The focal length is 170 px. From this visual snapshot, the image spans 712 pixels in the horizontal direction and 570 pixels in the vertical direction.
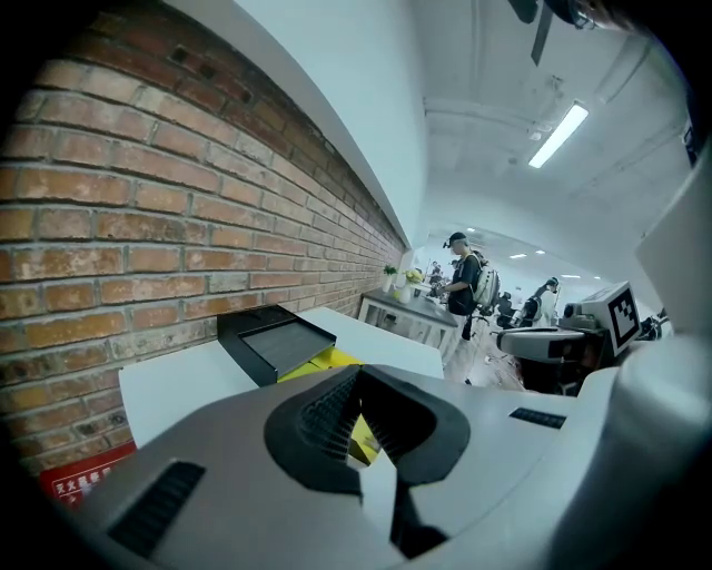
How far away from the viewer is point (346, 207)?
32.07 inches

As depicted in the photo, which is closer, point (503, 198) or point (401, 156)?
point (401, 156)

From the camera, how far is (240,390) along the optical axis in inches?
10.24

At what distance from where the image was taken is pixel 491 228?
7.909ft

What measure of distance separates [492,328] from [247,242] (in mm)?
5621

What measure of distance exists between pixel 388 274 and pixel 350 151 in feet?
4.028

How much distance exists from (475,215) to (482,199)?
316 mm

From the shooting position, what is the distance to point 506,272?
349.3cm

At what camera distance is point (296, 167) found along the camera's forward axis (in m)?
0.460

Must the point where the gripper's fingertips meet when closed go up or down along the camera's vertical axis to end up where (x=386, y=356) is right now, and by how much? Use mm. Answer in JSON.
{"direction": "down", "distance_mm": 188}

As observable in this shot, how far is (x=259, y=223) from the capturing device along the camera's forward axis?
0.419 m

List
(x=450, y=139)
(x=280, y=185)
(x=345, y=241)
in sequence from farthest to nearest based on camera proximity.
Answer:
1. (x=450, y=139)
2. (x=345, y=241)
3. (x=280, y=185)

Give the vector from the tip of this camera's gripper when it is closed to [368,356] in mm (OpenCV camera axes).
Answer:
(31, 178, 400)

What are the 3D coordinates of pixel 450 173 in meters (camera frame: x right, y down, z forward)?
(1.692, -2.018, 2.494)

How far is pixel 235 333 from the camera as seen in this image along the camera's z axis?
315 millimetres

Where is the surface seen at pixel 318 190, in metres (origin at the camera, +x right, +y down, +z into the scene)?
(-0.146, -0.361, 0.593)

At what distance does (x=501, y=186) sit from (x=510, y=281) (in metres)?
2.592

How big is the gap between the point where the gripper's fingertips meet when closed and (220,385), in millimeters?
343

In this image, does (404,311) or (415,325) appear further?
(415,325)

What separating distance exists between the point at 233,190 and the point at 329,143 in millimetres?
441

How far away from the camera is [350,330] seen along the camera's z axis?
0.672 metres

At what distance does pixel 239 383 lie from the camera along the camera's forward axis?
274mm

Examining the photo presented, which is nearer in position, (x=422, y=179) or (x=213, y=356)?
(x=213, y=356)

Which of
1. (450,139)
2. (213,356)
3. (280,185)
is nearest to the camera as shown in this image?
(213,356)

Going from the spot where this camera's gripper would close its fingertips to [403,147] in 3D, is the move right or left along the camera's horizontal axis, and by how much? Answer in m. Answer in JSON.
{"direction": "right", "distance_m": 0.313}

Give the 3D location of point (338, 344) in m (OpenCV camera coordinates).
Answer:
(-0.060, 0.202, 0.542)

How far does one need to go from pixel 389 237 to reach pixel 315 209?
4.225ft
